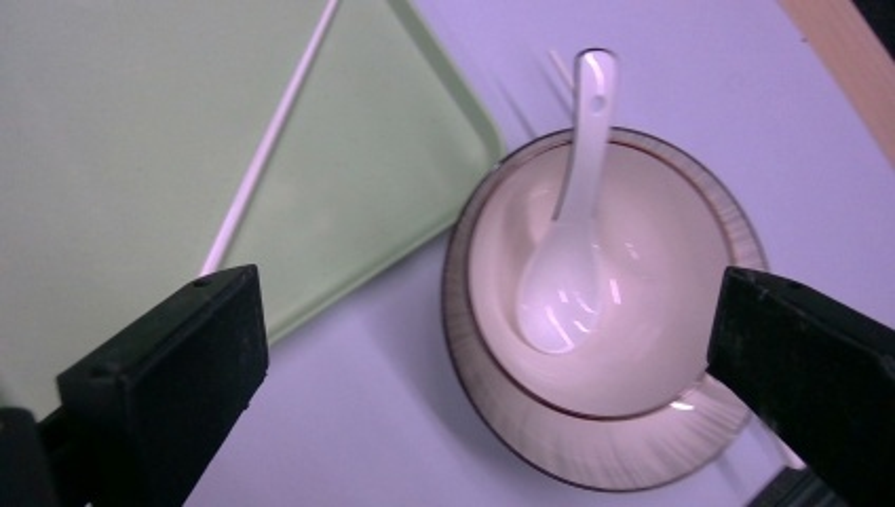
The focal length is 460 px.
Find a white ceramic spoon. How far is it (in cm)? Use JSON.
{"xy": [566, 263], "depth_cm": 21.6}
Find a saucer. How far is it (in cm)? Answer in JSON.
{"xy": [589, 453], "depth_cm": 22.4}
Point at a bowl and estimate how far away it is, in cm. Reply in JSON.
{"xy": [634, 317], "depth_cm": 23.2}
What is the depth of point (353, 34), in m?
0.25
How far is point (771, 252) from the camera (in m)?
0.29
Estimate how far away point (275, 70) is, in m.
0.24
